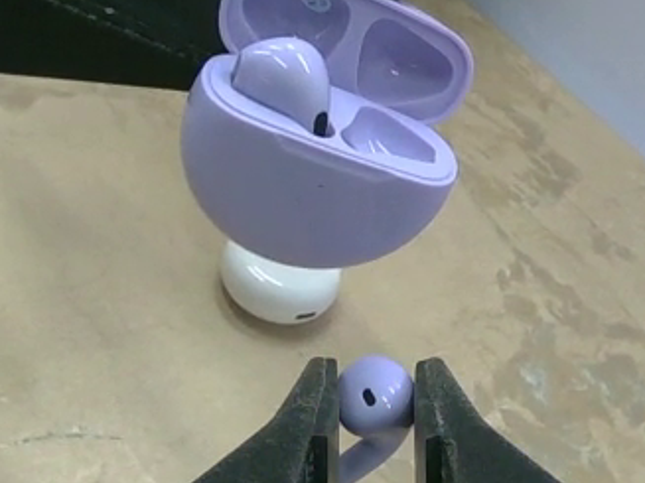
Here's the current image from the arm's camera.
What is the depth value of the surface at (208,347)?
I'd say 0.298 m.
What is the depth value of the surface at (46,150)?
I'd say 0.347 m.
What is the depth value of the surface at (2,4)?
I'd say 0.139 m.
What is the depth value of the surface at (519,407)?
I'd say 0.325 m.
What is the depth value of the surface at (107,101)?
I'd say 0.383 m.
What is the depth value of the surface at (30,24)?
I'd say 0.141 m.
